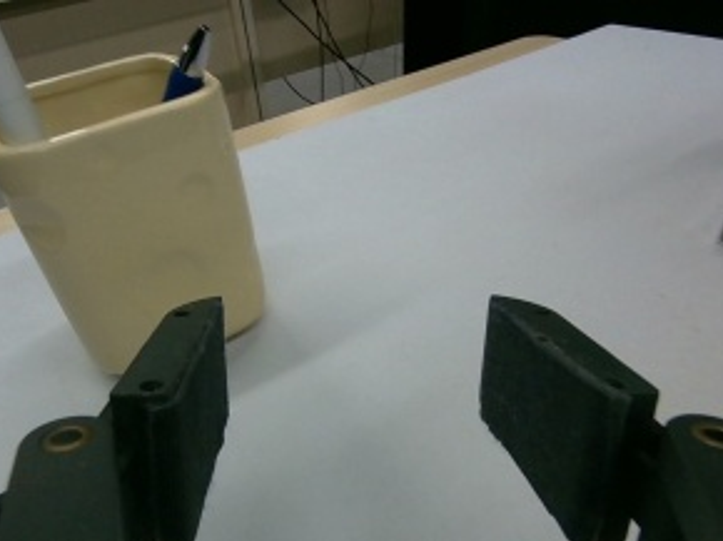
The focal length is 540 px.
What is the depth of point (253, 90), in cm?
167.2
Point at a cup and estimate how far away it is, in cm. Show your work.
Pixel: (123, 190)
Endpoints: (28, 244), (241, 173)
Span in pixels = √((241 - 28)² + (244 - 173)²) = 225 px
True span ≈ 8.0 cm
Distance = focal length × true span / span in pixels = 540 × 8.0 / 225 = 19.2 cm
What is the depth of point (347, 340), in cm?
24.4
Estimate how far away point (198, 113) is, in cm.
18.5
